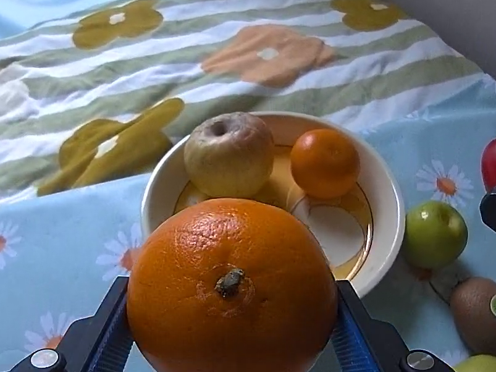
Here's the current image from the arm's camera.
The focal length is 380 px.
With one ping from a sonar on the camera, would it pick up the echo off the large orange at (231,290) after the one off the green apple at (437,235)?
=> No
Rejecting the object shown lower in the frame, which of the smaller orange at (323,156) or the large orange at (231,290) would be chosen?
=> The smaller orange
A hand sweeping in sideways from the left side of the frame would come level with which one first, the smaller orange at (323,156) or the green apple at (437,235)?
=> The smaller orange
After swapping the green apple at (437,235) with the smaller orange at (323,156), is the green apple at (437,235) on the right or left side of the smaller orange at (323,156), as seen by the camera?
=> Left
